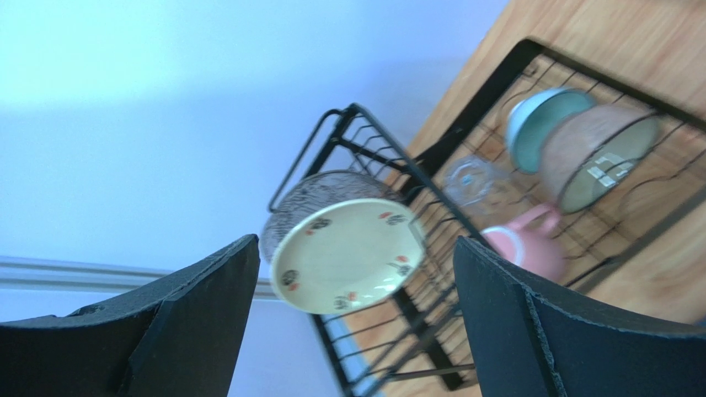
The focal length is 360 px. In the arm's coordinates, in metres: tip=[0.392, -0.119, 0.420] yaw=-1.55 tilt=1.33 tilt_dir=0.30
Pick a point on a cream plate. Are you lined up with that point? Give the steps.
Cream plate: at (348, 252)
Spot straight below the gripper: (622, 298)
Error right in the picture ~ -0.161 m
Error up in the picture ~ 0.038 m
Picture right, in the arm's axes = (cos(yaw), sin(yaw)) = (cos(-1.55), sin(-1.55)) = (0.021, -1.000)
Picture up, in the arm's axes = (-sin(yaw), cos(yaw)) = (1.000, 0.021)
Move = error right * picture right + error up * picture up = -0.161 * (0.021, -1.000) + 0.038 * (1.000, 0.021) = (0.035, 0.162) m
Target = tip + move = (0.392, -0.119) + (0.035, 0.162) = (0.427, 0.043) m
Distance to move = sqrt(0.035**2 + 0.162**2) = 0.166 m
Lined up (within 0.02 m)? 0.166 >= 0.02, so no
